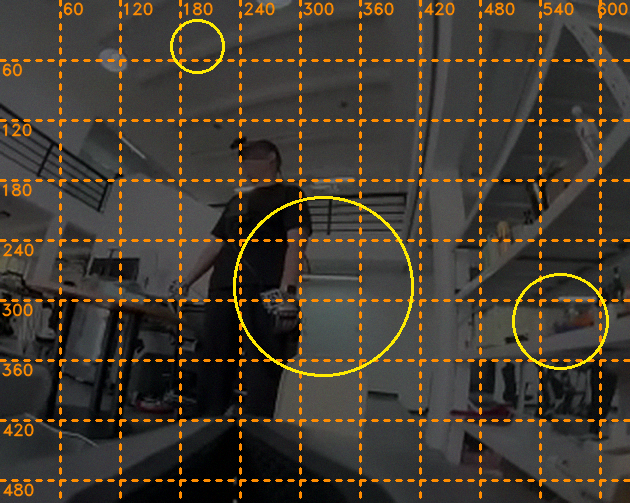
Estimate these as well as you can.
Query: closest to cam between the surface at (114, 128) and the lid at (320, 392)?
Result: lid at (320, 392)
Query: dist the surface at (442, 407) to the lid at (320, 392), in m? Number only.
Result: 1.91
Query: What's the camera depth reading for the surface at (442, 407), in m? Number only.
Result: 2.00
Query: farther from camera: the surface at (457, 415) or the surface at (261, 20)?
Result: surface at (261, 20)
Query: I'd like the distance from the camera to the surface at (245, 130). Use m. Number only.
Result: 6.56
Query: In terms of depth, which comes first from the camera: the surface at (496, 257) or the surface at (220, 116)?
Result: surface at (496, 257)
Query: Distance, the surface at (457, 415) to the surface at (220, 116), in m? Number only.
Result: 6.80
